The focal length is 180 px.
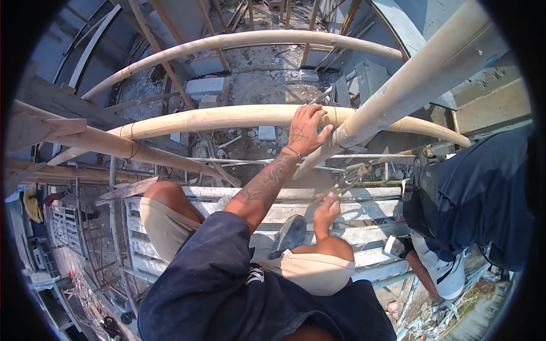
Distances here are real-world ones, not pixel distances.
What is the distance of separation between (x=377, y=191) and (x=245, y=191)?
612 mm

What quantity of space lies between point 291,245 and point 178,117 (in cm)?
57.0

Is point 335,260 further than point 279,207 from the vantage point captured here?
No

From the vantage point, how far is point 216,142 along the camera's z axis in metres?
2.665

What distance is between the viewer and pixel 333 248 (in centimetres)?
26.5

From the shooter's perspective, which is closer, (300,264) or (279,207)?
(300,264)

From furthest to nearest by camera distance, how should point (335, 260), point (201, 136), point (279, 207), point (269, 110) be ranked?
1. point (201, 136)
2. point (279, 207)
3. point (269, 110)
4. point (335, 260)

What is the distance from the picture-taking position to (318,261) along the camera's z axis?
0.249 m

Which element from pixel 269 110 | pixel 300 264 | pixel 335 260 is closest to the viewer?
pixel 335 260

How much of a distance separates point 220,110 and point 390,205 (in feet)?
2.620

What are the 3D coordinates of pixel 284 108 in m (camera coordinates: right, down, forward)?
(0.032, -0.182, 0.462)

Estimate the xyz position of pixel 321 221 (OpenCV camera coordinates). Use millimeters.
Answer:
(135, 132, 460)

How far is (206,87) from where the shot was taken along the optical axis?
2111 mm

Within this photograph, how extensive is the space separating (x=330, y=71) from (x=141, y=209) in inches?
133.02

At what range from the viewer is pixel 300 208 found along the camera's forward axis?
26.63 inches

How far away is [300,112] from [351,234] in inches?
21.22

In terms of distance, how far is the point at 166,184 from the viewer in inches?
11.32

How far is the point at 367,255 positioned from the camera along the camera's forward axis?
2.134 feet

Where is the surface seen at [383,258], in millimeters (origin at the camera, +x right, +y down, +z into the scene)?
(532, 403, 646)

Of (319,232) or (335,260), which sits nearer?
(335,260)

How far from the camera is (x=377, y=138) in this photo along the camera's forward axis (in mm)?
1710

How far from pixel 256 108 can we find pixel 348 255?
408 mm

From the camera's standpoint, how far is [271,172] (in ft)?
1.248
